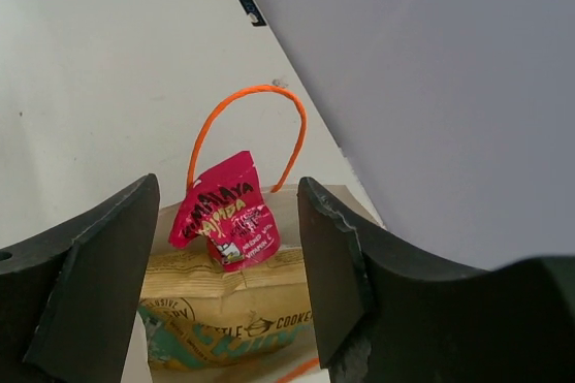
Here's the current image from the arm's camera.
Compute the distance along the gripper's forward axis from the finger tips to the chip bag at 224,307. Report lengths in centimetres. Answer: About 1.2 cm
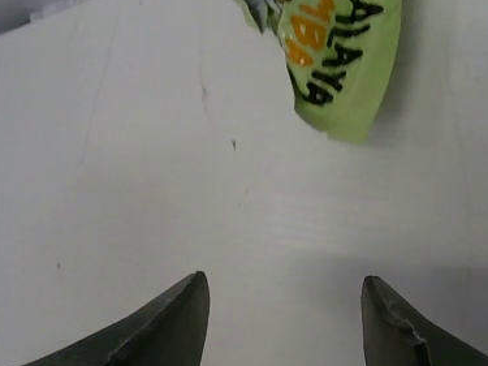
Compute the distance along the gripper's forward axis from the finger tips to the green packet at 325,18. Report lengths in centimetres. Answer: About 8.0 cm
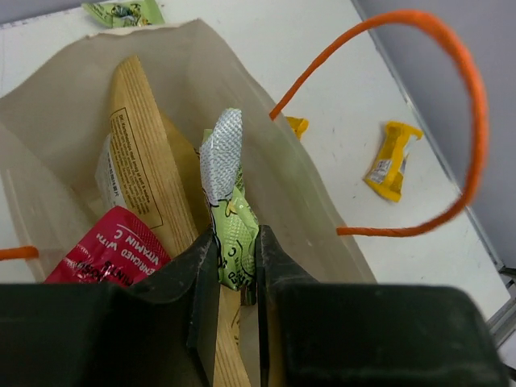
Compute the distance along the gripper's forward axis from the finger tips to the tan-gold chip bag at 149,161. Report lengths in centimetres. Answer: About 4.3 cm
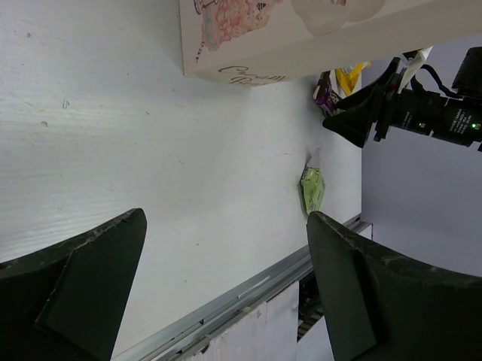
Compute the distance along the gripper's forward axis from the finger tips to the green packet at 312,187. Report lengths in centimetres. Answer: About 21.8 cm
